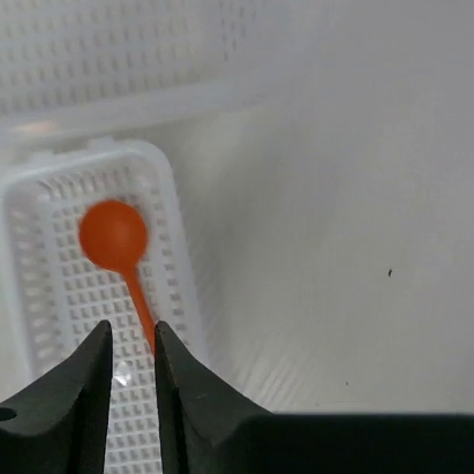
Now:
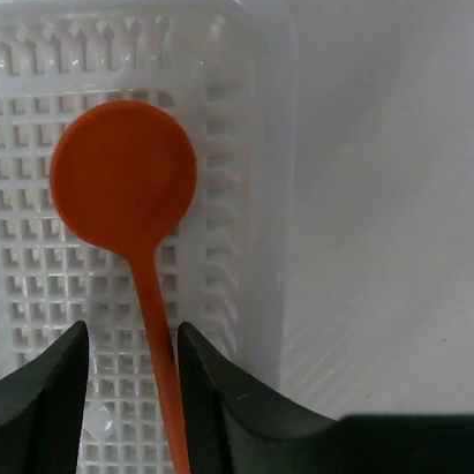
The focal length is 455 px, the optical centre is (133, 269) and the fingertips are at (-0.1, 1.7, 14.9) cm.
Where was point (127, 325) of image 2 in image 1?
[130, 311]
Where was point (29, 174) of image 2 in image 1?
[74, 242]
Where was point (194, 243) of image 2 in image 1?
[158, 264]
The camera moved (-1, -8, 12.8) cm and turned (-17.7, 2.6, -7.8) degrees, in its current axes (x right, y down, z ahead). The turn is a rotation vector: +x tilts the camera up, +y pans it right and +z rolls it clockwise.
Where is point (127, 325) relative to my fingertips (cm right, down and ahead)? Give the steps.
Match in image 1: (130, 311)
Lens distortion: small
With the camera's turn undone = (130, 311) rotated by (17.7, -2.6, 7.8) degrees = (113, 167)
Shift in y = 167 - 325 = -158 px
Pixels from centre = 167 - 269 = -102 px
Depth = (focal length · move down - pixels from centre · move ahead) / shift = (455 · (-8) - (-102) · 12.8) / (-158) = (-3640 - (-1305.6)) / (-158) = -2334.4 / (-158) = 14.8 cm
Right of the camera = (x - centre x) · depth / focal length = (127 - 133) · 14.8 / 455 = -0.2 cm
Down from the camera = (y - centre y) · depth / focal length = (325 - 269) · 14.8 / 455 = 1.8 cm
Offset = (right, down, depth) - fingertips = (-0.2, 1.8, 14.8) - (-0.1, 1.7, 14.9) = (-0.1, 0.1, -0.1) cm
Would the fingertips close on that exact spot? yes
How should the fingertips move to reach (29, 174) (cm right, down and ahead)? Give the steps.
Match in image 1: (74, 242)
Lens distortion: small
With the camera's turn undone = (74, 242) rotated by (17.7, -2.6, 7.8) degrees = (62, 83)
Shift in y = 83 - 174 = -91 px
Pixels from centre = 83 - 269 = -186 px
Depth = (focal length · move down - pixels from centre · move ahead) / shift = (455 · (-8) - (-186) · 12.8) / (-91) = (-3640 - (-2380.8)) / (-91) = -1259.2 / (-91) = 13.8 cm
Right of the camera = (x - centre x) · depth / focal length = (29 - 133) · 13.8 / 455 = -3.2 cm
Down from the camera = (y - centre y) · depth / focal length = (174 - 269) · 13.8 / 455 = -2.9 cm
Offset = (right, down, depth) - fingertips = (-3.2, -2.9, 13.8) - (-0.1, 1.7, 14.9) = (-3.1, -4.6, -1.1) cm
Would the fingertips close on that exact spot? no
